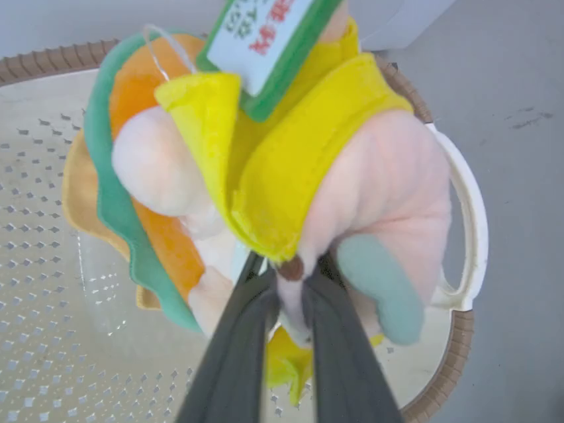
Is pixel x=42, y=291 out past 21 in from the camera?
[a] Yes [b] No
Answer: [b]
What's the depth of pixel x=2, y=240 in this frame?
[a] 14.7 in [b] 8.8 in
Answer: [b]
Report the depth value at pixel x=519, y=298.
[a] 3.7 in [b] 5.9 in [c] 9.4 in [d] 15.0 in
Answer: [d]
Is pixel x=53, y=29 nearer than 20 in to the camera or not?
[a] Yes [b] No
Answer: [a]
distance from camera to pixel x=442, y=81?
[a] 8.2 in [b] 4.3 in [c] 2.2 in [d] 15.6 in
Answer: [d]
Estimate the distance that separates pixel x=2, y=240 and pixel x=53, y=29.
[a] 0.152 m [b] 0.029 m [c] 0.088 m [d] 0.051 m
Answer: [a]
